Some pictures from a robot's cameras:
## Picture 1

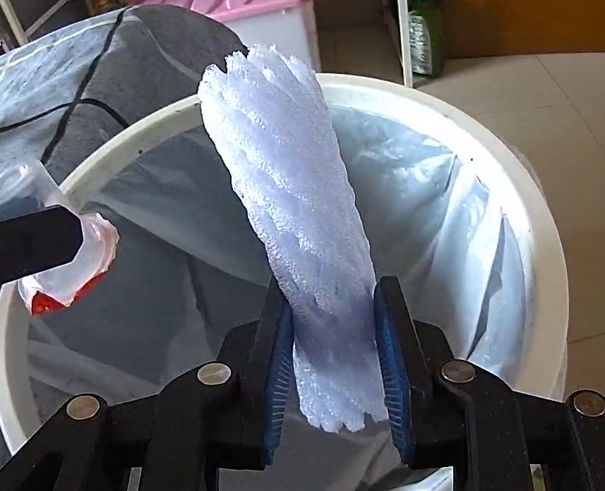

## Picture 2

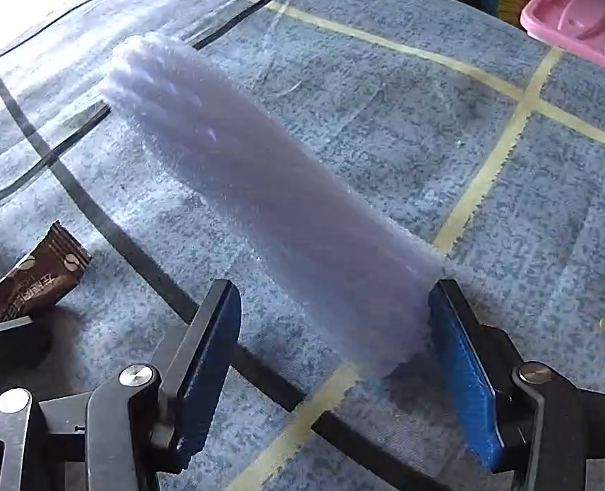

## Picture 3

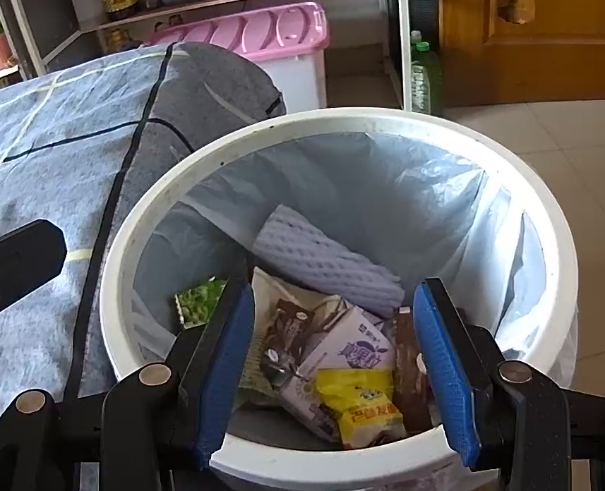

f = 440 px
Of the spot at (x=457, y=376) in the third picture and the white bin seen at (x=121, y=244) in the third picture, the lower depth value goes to the spot at (x=457, y=376) in the third picture.
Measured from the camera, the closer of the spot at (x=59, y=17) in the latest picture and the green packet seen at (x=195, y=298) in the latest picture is the green packet seen at (x=195, y=298) in the latest picture.
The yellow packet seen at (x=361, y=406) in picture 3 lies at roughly 21.8 centimetres from the camera.
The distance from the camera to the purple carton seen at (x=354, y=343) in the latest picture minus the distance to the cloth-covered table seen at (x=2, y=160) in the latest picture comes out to -8.7 centimetres.
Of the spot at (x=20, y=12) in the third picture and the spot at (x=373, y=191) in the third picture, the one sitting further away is the spot at (x=20, y=12) in the third picture.
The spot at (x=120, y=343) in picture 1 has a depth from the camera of 23.5 centimetres.
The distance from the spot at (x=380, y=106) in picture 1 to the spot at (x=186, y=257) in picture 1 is 15.3 centimetres.
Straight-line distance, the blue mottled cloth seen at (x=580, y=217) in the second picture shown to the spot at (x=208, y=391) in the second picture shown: 13.3 centimetres.
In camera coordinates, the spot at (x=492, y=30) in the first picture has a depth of 98.8 centimetres.
